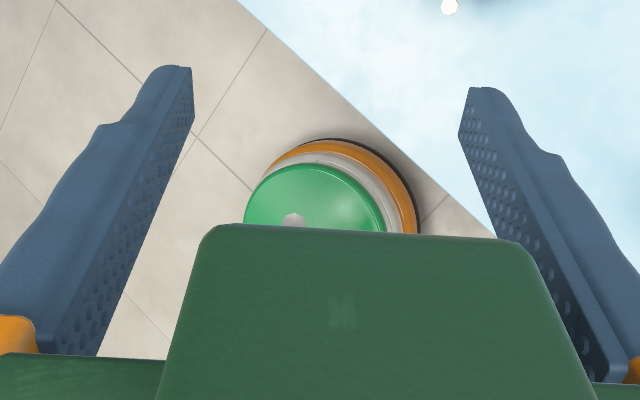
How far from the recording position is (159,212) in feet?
5.38

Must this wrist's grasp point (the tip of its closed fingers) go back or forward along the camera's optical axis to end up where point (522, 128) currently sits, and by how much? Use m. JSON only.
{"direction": "back", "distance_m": 0.023}

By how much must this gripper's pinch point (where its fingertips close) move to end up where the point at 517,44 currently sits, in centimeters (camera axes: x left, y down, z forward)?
(-15.4, -9.4, 27.3)

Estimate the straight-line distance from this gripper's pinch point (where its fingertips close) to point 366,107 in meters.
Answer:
0.34

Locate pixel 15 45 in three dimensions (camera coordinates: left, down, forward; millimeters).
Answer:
(946, -480, 1716)

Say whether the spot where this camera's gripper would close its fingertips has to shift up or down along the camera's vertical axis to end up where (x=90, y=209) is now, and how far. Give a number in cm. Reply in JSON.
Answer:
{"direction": "down", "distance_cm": 3.1}

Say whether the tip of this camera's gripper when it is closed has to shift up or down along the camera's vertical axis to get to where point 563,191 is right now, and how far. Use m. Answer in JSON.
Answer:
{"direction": "down", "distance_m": 0.028}

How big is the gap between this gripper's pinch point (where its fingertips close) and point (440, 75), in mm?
327

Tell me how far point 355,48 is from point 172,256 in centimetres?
129.5

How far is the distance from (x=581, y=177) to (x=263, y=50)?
1.07 m

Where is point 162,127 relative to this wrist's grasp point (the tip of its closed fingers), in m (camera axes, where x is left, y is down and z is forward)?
(0.040, 0.012, -0.035)

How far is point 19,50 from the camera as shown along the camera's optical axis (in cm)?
171.4

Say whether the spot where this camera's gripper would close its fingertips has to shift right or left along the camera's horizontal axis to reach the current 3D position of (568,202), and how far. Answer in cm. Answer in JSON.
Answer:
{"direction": "right", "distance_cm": 4.9}

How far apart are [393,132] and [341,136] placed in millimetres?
864

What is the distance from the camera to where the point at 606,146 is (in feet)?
1.41

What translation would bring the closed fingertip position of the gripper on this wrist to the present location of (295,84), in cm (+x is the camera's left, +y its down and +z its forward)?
(6.4, -25.7, 120.5)

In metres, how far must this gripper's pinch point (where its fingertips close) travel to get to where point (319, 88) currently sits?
1.21

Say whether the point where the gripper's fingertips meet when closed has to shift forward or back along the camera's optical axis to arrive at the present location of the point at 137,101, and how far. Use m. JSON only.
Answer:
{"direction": "back", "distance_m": 0.026}

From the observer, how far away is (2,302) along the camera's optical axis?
3.23 inches

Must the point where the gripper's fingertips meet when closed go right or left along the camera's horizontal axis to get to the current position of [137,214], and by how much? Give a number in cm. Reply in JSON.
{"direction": "left", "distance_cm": 4.1}
